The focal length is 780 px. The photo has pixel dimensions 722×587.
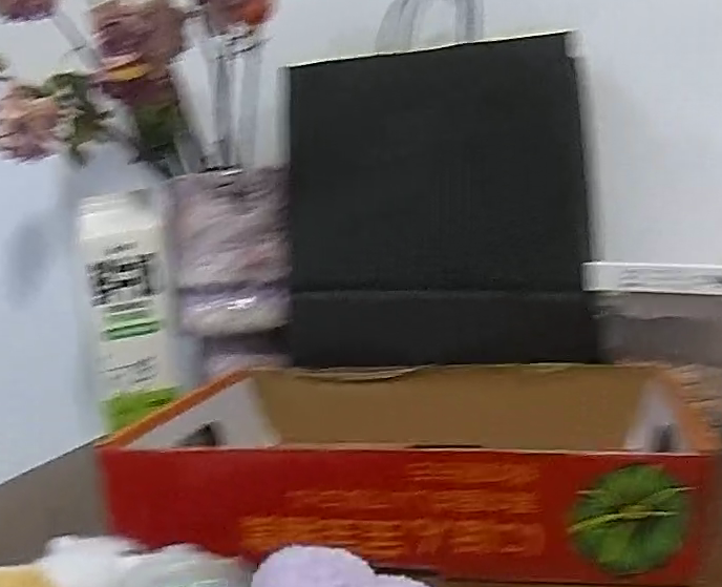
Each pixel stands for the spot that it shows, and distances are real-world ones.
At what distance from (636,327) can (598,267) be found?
0.06 meters

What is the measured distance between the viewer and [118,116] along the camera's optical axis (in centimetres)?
72.0

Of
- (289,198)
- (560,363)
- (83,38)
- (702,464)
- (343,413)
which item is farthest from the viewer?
(83,38)

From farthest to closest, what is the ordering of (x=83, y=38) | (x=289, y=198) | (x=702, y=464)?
(x=83, y=38) → (x=289, y=198) → (x=702, y=464)

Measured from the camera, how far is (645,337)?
0.56 m

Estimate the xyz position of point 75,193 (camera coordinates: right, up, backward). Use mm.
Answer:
(-336, 133, -891)

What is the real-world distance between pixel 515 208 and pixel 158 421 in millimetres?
301

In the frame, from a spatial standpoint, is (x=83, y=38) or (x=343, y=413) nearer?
(x=343, y=413)

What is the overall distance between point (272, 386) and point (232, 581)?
1.098 feet

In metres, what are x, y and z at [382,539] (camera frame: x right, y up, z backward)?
(0.011, -0.122, -0.377)

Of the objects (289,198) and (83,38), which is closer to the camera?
(289,198)

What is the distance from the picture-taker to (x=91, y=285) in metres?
0.67

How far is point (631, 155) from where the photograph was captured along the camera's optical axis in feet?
2.15

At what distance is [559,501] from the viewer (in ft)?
1.16

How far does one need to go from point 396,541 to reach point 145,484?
5.52 inches

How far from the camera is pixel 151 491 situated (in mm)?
404

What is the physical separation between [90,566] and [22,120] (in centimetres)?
43.9

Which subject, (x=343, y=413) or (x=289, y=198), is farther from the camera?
(x=289, y=198)

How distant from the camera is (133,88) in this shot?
60.7cm

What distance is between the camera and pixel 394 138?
0.62 meters

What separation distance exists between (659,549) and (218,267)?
44.9 centimetres

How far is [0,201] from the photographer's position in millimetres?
940

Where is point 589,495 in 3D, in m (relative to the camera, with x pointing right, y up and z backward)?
(0.108, -0.092, -0.348)
